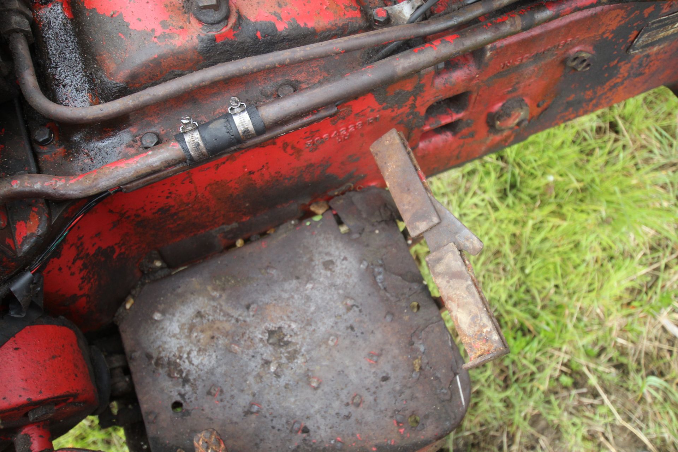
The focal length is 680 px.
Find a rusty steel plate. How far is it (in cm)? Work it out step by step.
Pixel: (405, 182)
Endpoints: (384, 134), (426, 230)
Apparent size = √((426 - 384)² + (230 - 134)²) = 105 px
Real size ≈ 10.6 cm
Distance = focal length · real size / apparent size = 680 · 10.6 / 105 = 68.6 cm
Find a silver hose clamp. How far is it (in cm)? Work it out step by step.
Pixel: (193, 138)
Endpoints: (184, 116), (201, 159)
Apparent size = √((201 - 184)² + (159 - 116)²) = 46 px
Real size ≈ 4.2 cm
Distance = focal length · real size / apparent size = 680 · 4.2 / 46 = 62.1 cm
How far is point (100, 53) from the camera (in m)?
0.64
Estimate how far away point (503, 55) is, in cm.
70.5
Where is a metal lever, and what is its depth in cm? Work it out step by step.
Pixel: (440, 249)
Endpoints: (386, 135), (493, 358)
Apparent size = √((493 - 386)² + (358 - 135)²) = 247 px
Real size ≈ 24.5 cm
Distance = focal length · real size / apparent size = 680 · 24.5 / 247 = 67.4 cm
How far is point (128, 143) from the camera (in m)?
0.64
